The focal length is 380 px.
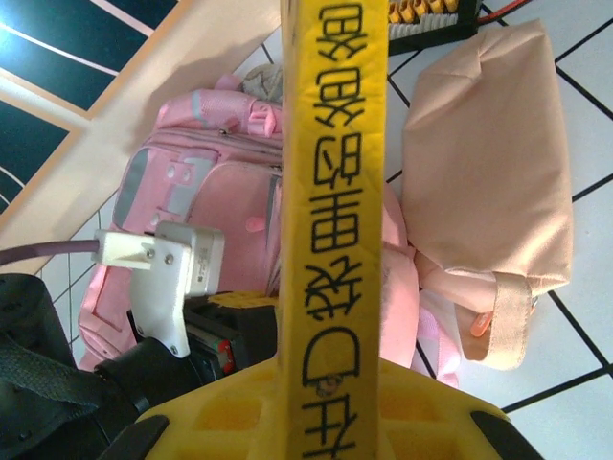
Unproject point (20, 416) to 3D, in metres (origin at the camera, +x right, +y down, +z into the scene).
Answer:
(-0.118, 0.075, 0.155)

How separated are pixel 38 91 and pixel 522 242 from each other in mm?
561

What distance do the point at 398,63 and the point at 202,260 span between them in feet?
0.930

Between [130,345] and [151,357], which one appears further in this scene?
[130,345]

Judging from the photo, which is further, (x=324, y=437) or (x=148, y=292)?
(x=148, y=292)

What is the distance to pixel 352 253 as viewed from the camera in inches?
2.07

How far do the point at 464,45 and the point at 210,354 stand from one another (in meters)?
0.319

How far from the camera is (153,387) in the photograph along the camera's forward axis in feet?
0.697

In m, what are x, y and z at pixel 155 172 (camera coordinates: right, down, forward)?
(-0.187, -0.077, 0.470)

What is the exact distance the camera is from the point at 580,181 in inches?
10.29

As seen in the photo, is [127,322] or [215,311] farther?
[127,322]

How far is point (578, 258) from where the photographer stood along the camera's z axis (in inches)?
9.85

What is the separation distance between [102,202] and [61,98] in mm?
204

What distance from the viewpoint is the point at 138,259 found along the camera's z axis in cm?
22.3

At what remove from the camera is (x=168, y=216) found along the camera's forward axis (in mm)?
430

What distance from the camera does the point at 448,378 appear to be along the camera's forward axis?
0.274 metres

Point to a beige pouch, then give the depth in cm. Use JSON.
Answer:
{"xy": [488, 183], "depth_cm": 27.3}

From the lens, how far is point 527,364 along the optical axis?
0.821 ft
